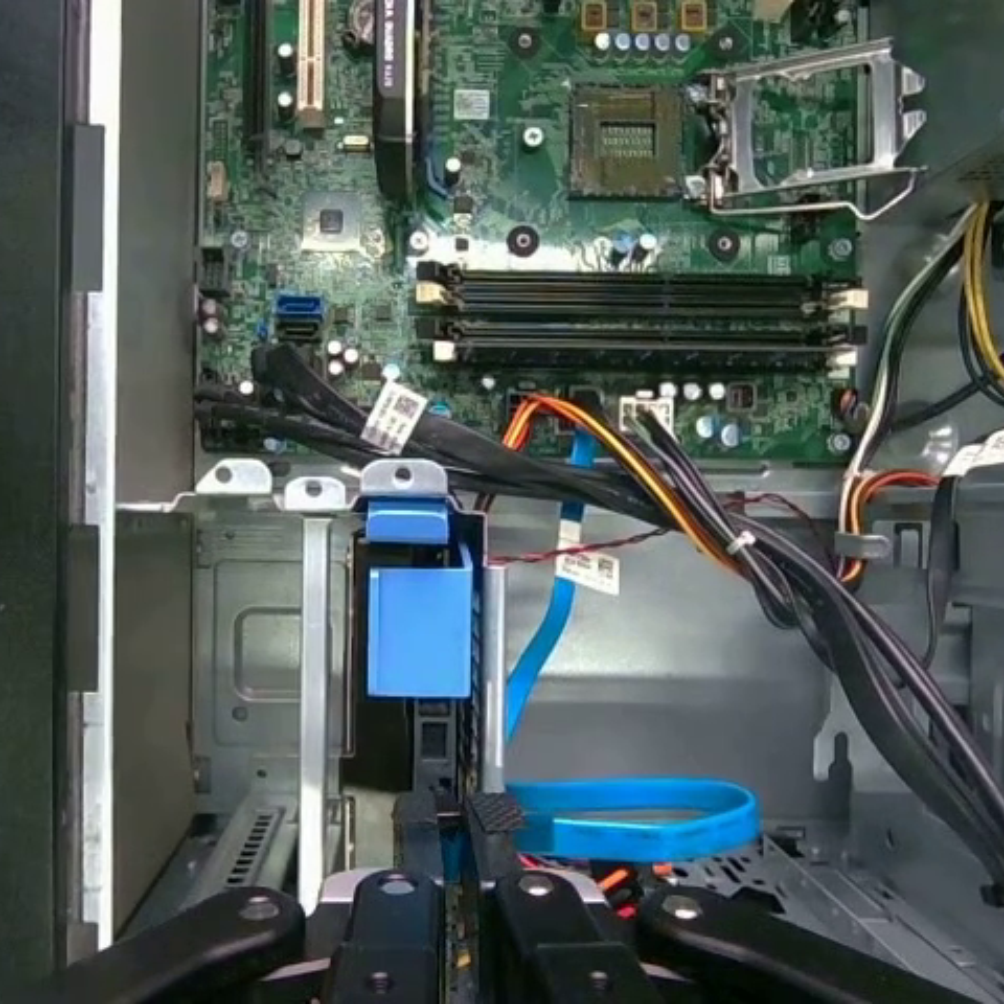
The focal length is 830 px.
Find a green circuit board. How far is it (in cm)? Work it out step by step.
Position in the image: (509, 95)
Edges: (204, 221), (856, 233)
Apparent size = sqrt((856 - 204)^2 + (233 - 221)^2) = 652 px
Actual size ≈ 24.3 cm
Depth = focal length * actual size / apparent size = 830 * 24.3 / 652 = 30.9 cm
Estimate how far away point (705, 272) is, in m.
0.308
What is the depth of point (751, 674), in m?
0.325
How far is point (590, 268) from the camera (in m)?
0.308
